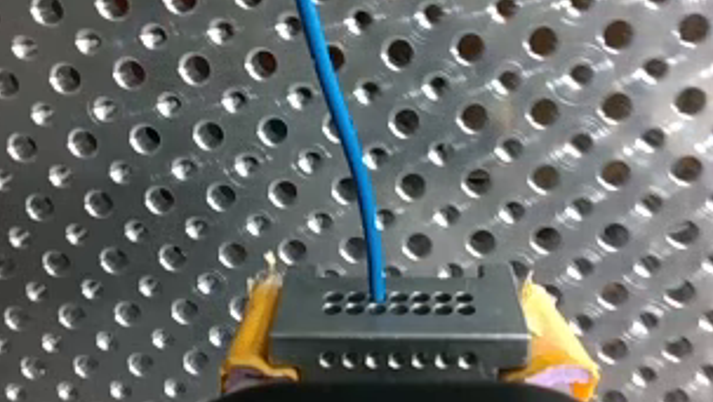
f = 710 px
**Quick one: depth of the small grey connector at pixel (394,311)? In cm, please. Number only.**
11.5

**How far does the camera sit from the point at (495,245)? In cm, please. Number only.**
22.1

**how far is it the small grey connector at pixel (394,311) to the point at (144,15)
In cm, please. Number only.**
13.4

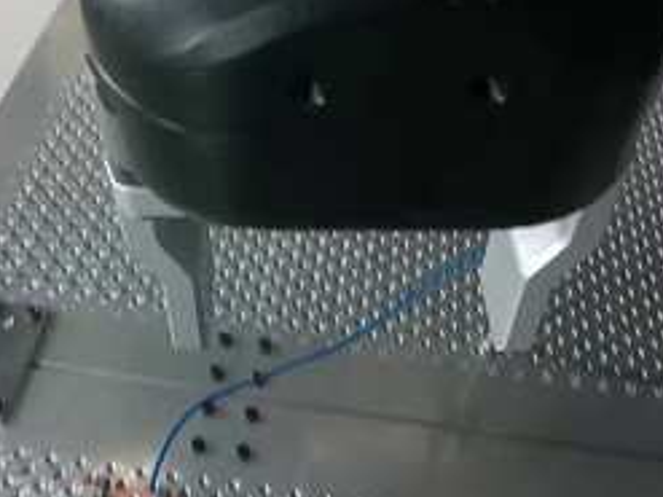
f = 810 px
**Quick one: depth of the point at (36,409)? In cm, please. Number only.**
53.5

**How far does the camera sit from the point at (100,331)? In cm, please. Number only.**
58.5

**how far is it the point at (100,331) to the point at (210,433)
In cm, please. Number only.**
11.8

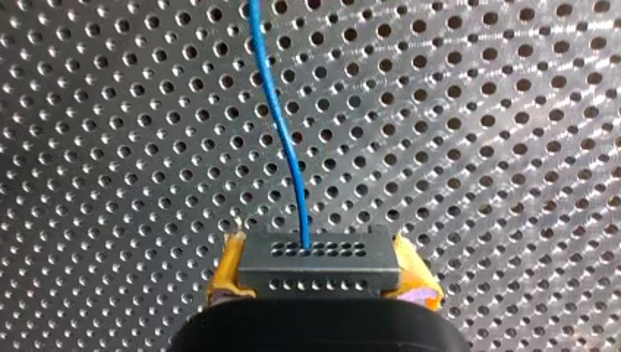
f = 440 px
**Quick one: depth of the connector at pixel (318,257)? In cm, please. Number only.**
11.3

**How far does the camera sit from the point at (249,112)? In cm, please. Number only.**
28.6

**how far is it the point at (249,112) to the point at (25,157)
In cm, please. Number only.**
16.7

